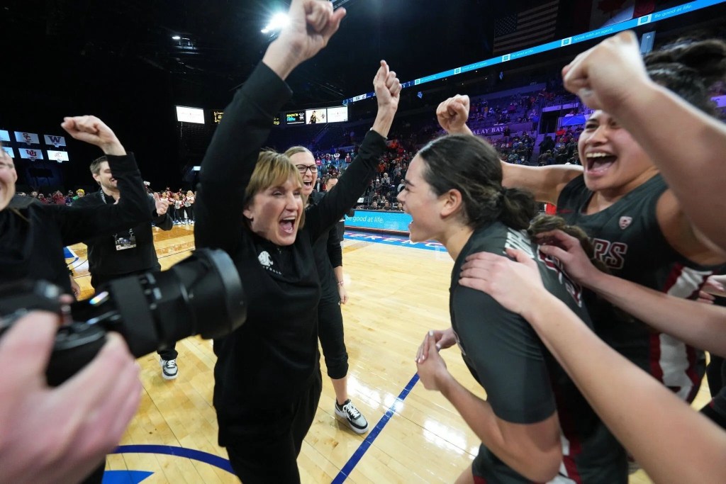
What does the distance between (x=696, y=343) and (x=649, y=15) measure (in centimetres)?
1180

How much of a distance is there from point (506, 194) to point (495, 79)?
16.3 meters

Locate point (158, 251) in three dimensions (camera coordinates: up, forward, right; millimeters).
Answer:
(-246, 7270, -5073)

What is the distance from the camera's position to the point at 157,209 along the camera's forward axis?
277 centimetres

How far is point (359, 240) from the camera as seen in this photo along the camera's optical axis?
8.55 meters

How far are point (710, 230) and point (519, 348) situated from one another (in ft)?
1.35

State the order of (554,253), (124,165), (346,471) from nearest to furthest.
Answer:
(554,253), (124,165), (346,471)

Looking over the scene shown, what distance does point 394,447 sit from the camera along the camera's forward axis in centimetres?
196

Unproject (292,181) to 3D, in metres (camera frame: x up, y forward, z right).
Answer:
(0.25, 1.21, -0.29)

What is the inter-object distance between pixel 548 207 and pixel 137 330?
6.99 meters

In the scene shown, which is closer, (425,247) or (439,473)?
(439,473)

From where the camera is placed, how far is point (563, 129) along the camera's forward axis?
12.1 metres

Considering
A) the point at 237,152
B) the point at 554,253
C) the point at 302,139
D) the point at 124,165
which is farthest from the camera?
the point at 302,139

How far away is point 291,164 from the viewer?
1.23 m

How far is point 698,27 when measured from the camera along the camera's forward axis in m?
9.19

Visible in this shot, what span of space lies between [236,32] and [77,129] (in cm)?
1096

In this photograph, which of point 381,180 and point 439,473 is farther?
point 381,180

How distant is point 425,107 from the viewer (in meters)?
17.0

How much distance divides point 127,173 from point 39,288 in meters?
1.38

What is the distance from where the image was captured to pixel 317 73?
14375 millimetres

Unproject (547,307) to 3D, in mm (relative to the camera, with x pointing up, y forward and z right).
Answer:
(-151, 679, 428)

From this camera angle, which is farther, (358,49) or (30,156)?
(30,156)

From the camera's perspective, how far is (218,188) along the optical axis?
82 cm
